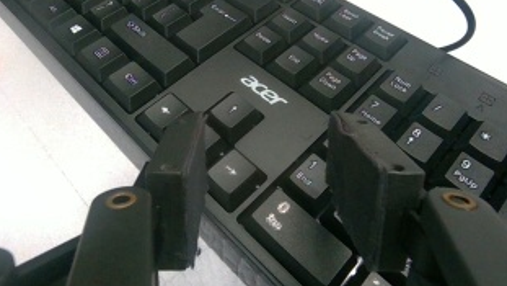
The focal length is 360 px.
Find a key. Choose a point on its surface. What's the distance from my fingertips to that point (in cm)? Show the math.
Where the fingertips would meet: pixel (263, 141), depth: about 11.2 cm
Key: pixel (292, 236), depth: about 11.3 cm
Ahead = object depth - fingertip depth = 11.3 - 11.2 = 0.1 cm
Right of the fingertips: about 0.9 cm
Down from the fingertips: about 3.0 cm
Distance = sqrt(ahead^2 + right^2 + down^2) = sqrt(0.1^2 + 0.9^2 + 3.0^2) = 3.1 cm
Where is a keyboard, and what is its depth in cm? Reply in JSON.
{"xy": [185, 28], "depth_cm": 17.0}
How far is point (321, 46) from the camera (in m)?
0.160
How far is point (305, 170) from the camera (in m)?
0.126
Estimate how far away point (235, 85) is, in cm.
15.4
